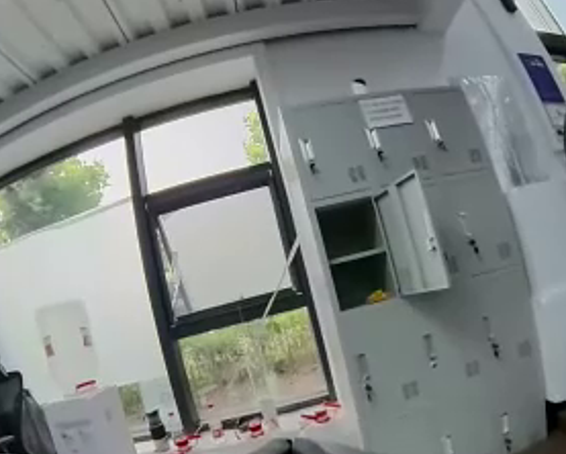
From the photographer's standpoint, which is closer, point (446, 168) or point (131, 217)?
point (446, 168)

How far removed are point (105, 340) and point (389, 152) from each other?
203.5 cm

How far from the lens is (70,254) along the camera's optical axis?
6.464 ft

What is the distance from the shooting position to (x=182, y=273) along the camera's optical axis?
1.955 metres

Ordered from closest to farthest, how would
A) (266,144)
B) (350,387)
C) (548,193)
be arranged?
(350,387) → (548,193) → (266,144)

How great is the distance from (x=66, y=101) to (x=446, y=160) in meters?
2.350

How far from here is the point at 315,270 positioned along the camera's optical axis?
1.380m

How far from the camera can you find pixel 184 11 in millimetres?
1804

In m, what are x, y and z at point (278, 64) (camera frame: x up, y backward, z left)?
(1.049, -1.941, 0.028)

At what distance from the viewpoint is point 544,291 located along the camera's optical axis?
3.585ft

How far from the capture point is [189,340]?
1.841 meters

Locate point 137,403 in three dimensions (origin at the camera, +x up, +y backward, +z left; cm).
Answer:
(-113.6, -171.6, 98.1)

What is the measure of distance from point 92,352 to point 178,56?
1.849 metres

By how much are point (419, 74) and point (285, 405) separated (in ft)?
7.568

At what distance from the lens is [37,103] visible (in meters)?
1.787

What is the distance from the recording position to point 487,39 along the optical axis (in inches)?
79.59

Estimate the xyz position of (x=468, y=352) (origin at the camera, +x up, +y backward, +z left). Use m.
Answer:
(-0.488, -1.071, -0.766)

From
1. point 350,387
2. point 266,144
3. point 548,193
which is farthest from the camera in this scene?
point 266,144

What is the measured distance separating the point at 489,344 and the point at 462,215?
0.557 m

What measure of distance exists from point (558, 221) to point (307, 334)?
4.940 ft

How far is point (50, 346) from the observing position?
1.262 m

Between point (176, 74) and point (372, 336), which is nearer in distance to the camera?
point (372, 336)

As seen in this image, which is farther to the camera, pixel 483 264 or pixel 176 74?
pixel 176 74
